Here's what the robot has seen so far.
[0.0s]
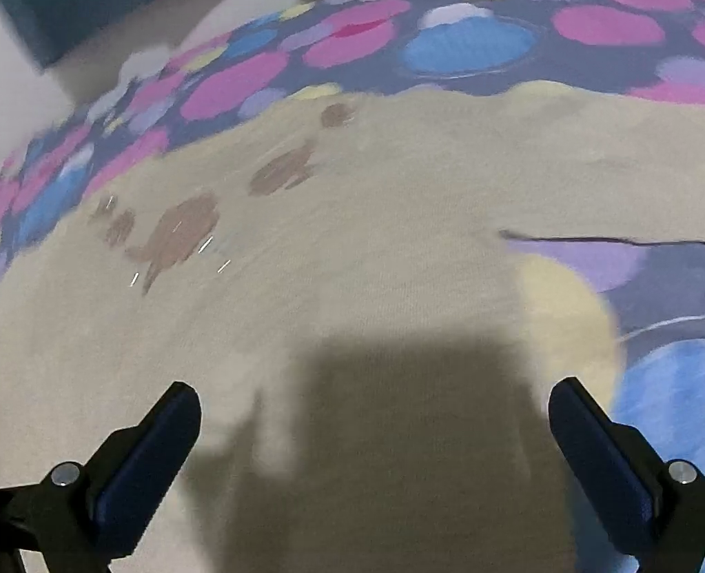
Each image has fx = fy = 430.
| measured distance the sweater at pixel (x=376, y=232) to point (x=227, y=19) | 70 cm. |
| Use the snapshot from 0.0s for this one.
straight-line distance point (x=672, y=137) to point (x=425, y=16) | 35 cm. |
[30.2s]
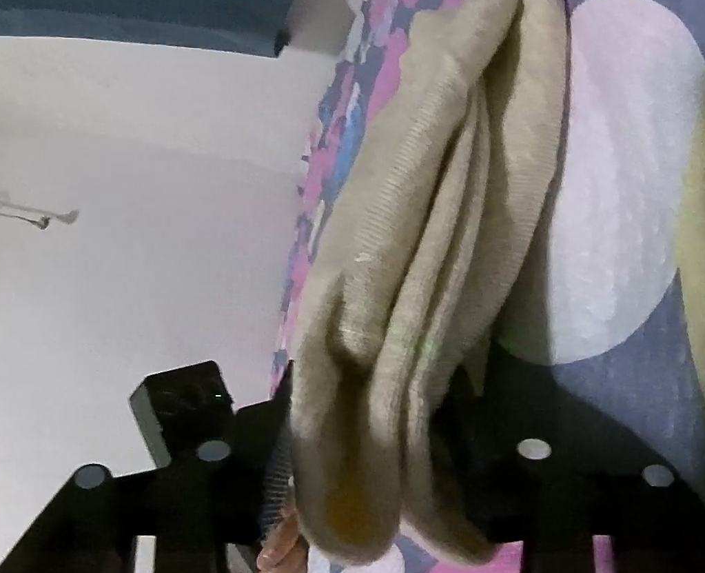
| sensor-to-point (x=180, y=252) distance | 125 cm. |
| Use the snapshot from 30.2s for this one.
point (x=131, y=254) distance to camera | 120 cm. |
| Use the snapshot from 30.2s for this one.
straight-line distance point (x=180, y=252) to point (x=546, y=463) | 131 cm. |
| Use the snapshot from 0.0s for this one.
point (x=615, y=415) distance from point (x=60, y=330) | 34 cm. |
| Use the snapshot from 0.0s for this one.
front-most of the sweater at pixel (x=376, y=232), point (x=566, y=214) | Point (x=566, y=214). |
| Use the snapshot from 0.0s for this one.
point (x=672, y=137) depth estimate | 20 cm. |
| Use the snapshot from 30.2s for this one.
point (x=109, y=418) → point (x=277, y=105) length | 103 cm. |
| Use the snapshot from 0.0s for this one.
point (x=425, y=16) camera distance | 43 cm. |
